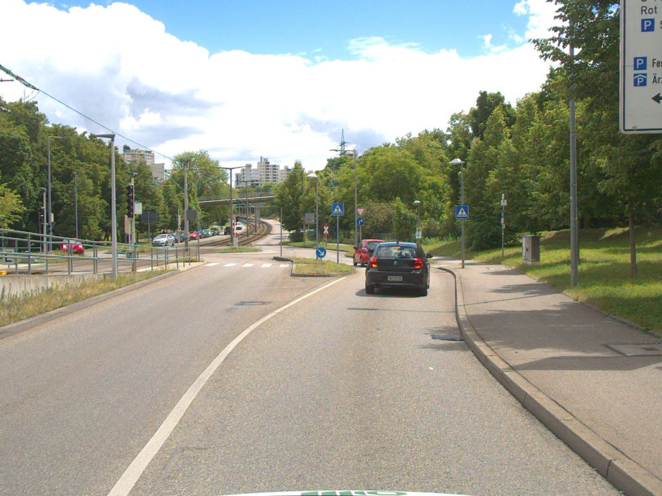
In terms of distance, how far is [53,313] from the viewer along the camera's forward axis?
12296mm

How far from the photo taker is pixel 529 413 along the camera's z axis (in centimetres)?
617

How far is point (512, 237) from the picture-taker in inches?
1760

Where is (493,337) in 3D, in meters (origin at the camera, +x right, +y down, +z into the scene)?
(2.38, 1.25, 9.87)

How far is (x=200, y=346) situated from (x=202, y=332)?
128 centimetres

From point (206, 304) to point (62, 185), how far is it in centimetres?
6643

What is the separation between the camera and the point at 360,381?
736 cm

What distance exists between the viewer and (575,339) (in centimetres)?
943

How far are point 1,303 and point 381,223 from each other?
58.2 m

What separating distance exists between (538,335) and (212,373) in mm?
4972

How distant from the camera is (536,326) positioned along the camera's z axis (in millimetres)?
10921

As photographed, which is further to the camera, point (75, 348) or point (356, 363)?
point (75, 348)

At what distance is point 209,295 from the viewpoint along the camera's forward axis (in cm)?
1754

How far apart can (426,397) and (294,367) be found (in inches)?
75.8

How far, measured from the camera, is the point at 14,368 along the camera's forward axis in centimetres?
791

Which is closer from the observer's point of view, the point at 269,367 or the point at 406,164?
the point at 269,367

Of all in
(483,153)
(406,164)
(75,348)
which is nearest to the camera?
(75,348)

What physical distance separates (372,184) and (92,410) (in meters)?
72.7

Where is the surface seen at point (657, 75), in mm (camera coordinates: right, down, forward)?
(4404, -2219, 9080)

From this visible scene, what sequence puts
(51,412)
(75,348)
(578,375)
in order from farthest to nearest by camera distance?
(75,348)
(578,375)
(51,412)

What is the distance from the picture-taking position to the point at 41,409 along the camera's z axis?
6.08 m

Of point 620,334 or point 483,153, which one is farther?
point 483,153

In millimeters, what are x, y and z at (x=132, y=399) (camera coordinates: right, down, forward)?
(-1929, 1405, 6463)
